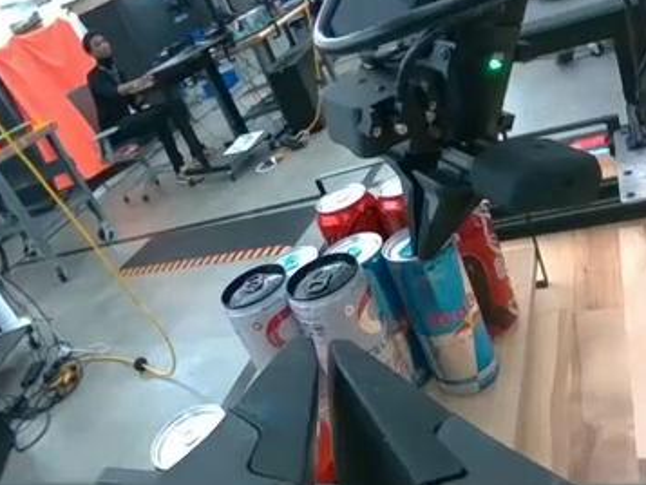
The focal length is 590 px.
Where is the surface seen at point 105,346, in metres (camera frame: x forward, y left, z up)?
(2.910, 1.121, -0.535)

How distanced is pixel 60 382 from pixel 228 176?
226.4 centimetres

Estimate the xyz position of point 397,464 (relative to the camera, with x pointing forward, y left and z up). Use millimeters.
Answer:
(65, -8, -24)

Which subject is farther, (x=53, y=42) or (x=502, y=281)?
(x=53, y=42)

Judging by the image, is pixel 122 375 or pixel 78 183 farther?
pixel 78 183

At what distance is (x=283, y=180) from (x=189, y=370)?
1876 mm

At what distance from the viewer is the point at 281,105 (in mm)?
4611

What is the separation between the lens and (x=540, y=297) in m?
0.619

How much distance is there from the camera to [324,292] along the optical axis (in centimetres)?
39.4

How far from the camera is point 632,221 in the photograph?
0.669m

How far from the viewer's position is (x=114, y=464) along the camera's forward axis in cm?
205.2

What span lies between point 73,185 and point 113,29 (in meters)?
1.345

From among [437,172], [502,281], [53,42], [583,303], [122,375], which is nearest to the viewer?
[437,172]

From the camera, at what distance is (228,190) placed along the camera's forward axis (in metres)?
4.248

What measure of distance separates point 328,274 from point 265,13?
16.477 ft

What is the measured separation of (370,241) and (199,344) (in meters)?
2.217

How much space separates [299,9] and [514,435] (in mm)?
5038

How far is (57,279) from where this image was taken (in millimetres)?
4094

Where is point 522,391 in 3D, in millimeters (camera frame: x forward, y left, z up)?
(469, -154, -117)

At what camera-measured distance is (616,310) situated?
56.3cm

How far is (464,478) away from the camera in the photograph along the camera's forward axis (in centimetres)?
5.9

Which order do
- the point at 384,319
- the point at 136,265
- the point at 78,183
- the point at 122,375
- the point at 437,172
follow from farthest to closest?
1. the point at 78,183
2. the point at 136,265
3. the point at 122,375
4. the point at 384,319
5. the point at 437,172

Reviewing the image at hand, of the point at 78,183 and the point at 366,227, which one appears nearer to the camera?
the point at 366,227
